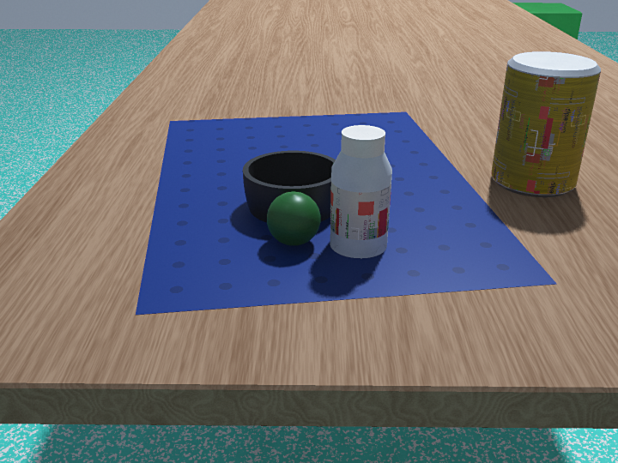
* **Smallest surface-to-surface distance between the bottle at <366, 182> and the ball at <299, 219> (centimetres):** 0.7
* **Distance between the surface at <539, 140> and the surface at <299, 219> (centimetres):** 22.1
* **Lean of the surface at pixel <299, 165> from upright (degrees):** 3
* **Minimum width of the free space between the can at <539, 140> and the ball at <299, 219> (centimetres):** 18.7
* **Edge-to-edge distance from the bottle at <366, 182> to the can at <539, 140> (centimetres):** 14.5
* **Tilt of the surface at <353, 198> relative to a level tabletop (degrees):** 90
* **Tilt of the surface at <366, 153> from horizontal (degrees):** 89
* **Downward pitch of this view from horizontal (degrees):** 28
